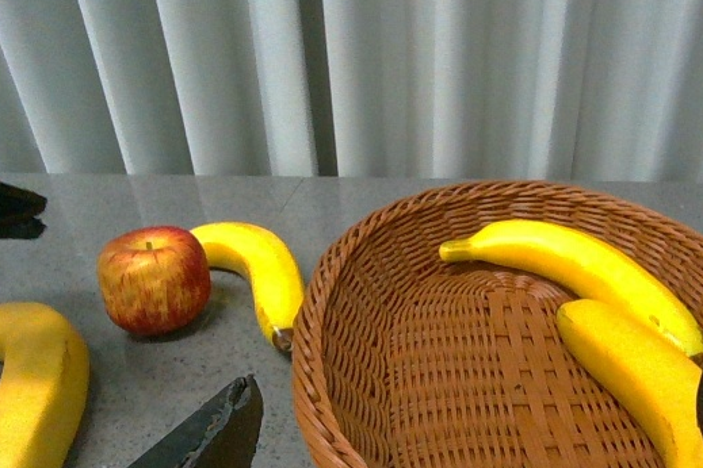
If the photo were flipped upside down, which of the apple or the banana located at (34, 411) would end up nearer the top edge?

the banana

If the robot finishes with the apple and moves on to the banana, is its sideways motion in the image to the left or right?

left

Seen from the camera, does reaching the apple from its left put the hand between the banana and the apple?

yes

